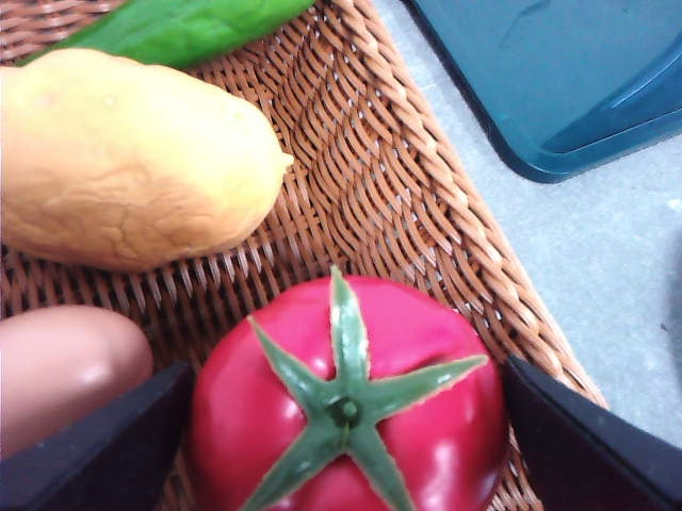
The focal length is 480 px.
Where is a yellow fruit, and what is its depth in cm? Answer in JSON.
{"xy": [129, 160], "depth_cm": 13.0}
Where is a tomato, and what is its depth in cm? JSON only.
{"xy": [351, 405], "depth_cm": 10.4}
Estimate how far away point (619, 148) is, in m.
0.25
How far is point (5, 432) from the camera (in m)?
0.12
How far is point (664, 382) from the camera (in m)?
0.21
